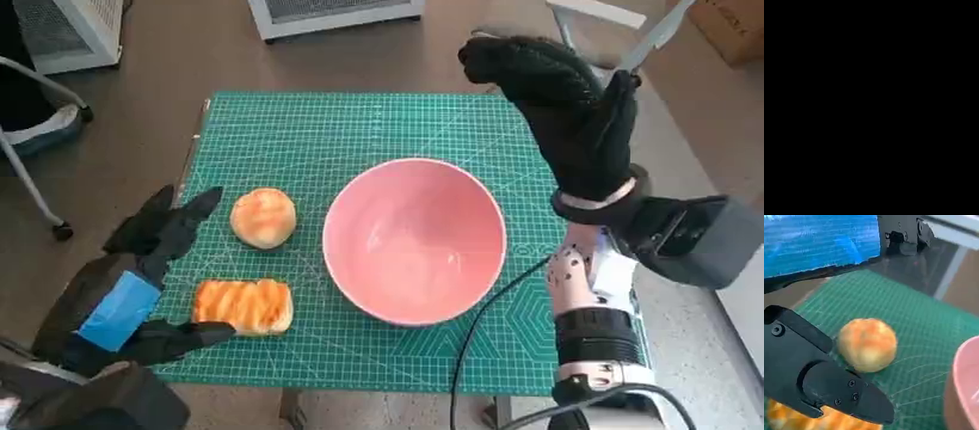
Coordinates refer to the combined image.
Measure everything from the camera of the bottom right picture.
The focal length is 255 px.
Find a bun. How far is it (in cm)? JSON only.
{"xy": [867, 344], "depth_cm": 31.2}
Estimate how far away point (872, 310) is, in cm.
44.1
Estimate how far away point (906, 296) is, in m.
0.51
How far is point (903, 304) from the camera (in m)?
0.49
